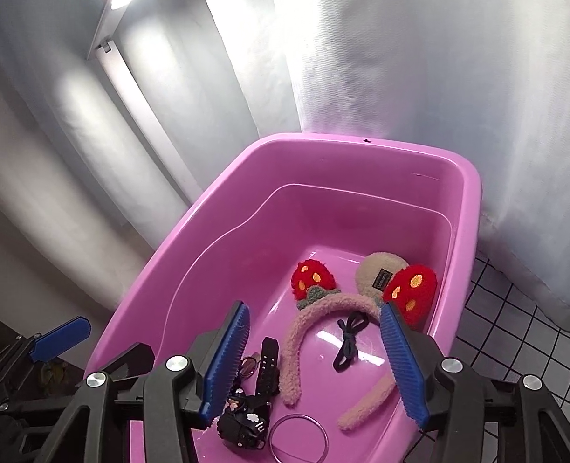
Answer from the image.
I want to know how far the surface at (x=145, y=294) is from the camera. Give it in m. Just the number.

0.247

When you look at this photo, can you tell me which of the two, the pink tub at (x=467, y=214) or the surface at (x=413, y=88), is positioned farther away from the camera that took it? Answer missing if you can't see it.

surface at (x=413, y=88)

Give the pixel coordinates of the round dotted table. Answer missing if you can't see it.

missing

